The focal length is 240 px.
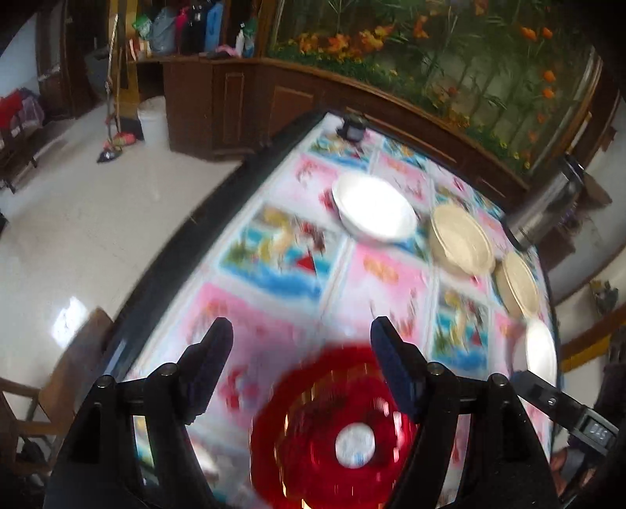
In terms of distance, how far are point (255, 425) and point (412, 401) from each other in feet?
0.446

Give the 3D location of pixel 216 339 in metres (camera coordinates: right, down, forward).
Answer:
(-0.035, 0.034, 0.092)

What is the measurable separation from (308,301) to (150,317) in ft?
0.584

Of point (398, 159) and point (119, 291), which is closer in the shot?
point (398, 159)

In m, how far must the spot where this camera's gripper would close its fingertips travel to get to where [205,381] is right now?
0.067

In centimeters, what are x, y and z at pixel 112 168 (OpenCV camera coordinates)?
(-139.6, -65.4, 129.3)

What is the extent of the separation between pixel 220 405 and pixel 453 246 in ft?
1.426

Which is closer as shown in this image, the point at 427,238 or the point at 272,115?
the point at 427,238

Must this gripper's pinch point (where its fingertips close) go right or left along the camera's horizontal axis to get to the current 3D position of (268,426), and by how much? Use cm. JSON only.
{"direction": "left", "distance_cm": 2.5}

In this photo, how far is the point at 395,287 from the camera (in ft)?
0.997

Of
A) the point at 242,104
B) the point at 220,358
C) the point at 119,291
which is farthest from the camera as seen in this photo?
the point at 242,104

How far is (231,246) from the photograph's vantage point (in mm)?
288

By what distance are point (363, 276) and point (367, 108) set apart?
1.123 metres

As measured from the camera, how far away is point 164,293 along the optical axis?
235mm

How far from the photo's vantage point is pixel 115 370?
0.172 metres

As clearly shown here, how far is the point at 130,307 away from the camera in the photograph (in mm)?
218

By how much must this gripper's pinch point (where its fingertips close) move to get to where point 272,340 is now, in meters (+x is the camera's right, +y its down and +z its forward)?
(-0.029, 0.051, 0.106)

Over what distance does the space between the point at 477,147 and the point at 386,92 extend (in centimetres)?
57.2

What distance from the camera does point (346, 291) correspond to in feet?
0.939

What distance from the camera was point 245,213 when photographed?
1.053 ft

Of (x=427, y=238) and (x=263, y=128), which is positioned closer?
(x=427, y=238)

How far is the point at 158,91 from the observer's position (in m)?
1.300

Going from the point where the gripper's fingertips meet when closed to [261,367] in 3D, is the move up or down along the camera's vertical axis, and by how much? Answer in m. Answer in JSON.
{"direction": "down", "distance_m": 0.075}

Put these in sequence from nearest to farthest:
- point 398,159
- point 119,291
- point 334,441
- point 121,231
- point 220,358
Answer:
1. point 220,358
2. point 334,441
3. point 398,159
4. point 119,291
5. point 121,231

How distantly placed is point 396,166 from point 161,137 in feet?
5.473

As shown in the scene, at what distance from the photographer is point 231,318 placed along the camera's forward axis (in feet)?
0.787

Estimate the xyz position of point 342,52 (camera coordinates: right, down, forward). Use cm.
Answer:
(21.0, -103.0, 88.0)
